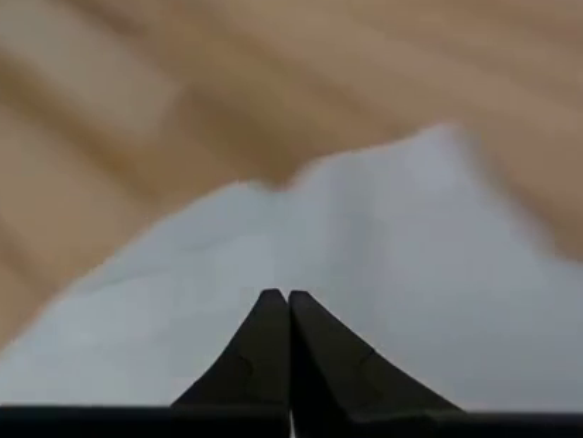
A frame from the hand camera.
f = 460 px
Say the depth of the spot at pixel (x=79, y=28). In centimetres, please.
27.5 cm
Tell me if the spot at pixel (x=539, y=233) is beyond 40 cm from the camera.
no
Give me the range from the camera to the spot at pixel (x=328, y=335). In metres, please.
0.078 m
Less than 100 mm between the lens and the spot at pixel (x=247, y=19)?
no
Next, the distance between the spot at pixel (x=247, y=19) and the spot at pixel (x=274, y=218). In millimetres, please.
104 mm
